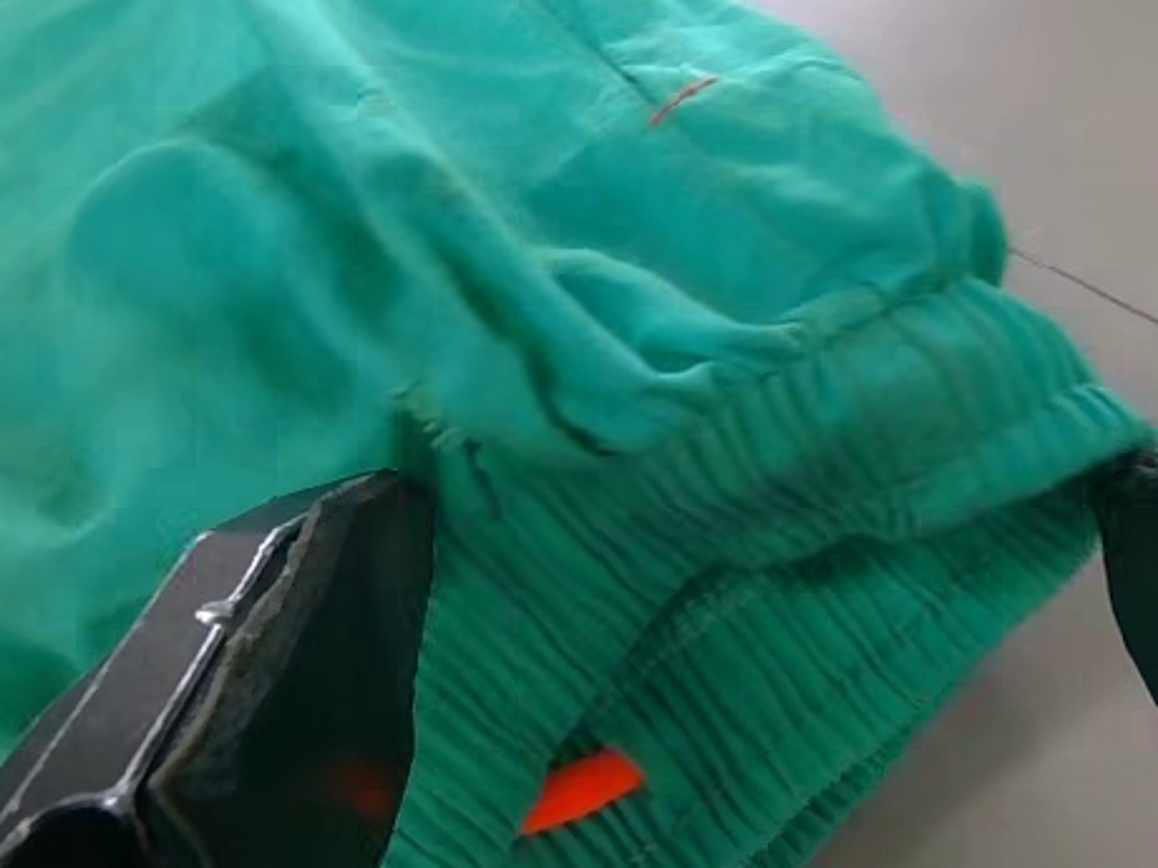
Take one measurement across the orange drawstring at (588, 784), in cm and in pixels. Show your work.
Actual size ≈ 1.2 cm
Opposite edges: (532, 807), (637, 765)
Apparent size = sqrt((637 - 532)^2 + (807 - 765)^2) = 113 px
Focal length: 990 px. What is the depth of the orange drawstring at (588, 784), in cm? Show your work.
Depth = focal length * actual size / apparent size = 990 * 1.2 / 113 = 10.5 cm
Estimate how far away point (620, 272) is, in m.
0.111
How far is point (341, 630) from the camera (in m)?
0.073
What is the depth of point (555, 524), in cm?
10.1
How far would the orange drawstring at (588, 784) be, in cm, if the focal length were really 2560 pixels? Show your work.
Depth = focal length * actual size / apparent size = 2560 * 1.2 / 113 = 27.2 cm
